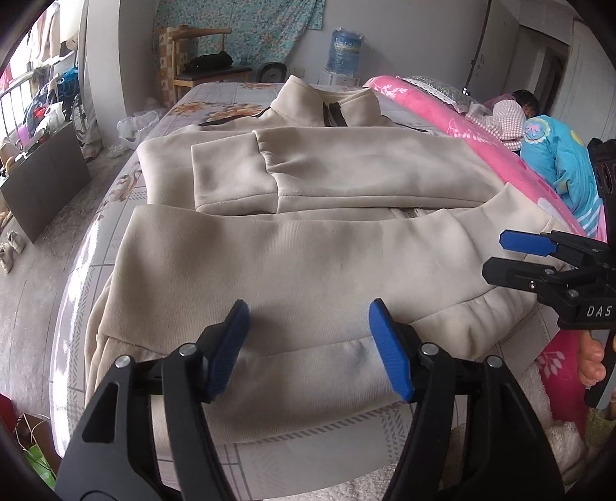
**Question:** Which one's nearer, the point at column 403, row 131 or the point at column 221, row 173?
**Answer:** point at column 221, row 173

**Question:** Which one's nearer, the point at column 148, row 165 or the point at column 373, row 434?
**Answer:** point at column 373, row 434

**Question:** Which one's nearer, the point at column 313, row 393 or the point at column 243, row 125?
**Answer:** point at column 313, row 393

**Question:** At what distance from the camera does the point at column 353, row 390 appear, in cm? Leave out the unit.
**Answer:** 9

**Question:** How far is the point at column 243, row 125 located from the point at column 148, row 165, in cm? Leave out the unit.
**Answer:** 15

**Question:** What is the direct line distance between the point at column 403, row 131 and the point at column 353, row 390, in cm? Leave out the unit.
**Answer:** 34

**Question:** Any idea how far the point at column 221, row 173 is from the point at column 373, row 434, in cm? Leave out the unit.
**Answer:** 22

